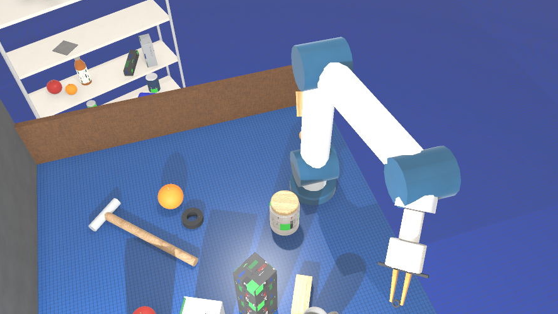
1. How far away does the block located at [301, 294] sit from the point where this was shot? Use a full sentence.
The block located at [301, 294] is at a depth of 1.31 m.
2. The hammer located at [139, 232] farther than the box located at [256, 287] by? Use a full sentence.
Taking the box located at [256, 287] as the reference, the hammer located at [139, 232] is farther away by 0.32 m.
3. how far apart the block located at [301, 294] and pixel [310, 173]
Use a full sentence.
Measured point to point, the block located at [301, 294] and pixel [310, 173] are 0.34 m apart.
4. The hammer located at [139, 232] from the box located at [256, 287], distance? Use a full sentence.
The estimated distance from the box located at [256, 287] to the hammer located at [139, 232] is 0.48 m.
